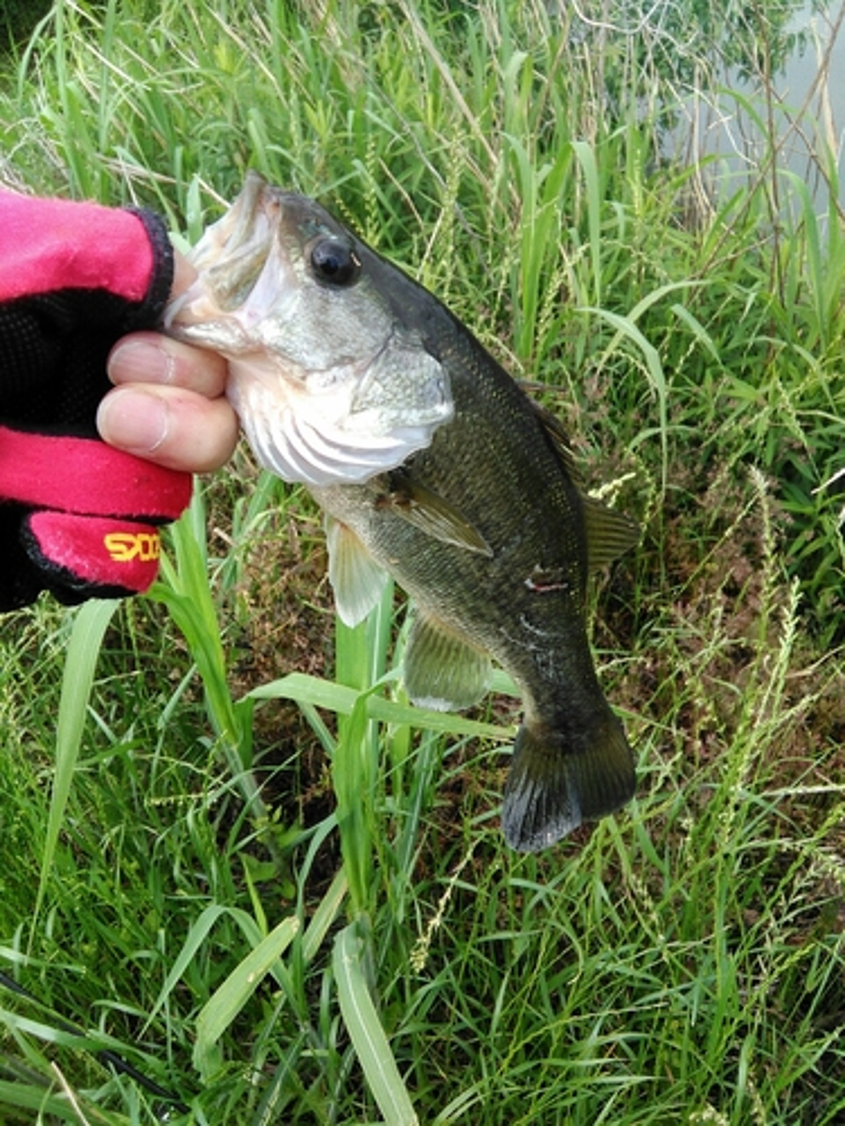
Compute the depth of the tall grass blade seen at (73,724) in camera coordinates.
68.7 centimeters

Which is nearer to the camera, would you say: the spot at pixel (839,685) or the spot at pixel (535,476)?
The spot at pixel (535,476)

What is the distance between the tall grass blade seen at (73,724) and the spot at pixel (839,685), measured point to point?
46.0 centimeters

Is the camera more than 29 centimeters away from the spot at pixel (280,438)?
Yes

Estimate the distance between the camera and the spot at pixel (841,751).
89.8 centimeters

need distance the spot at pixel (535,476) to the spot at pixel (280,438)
12.0 centimeters

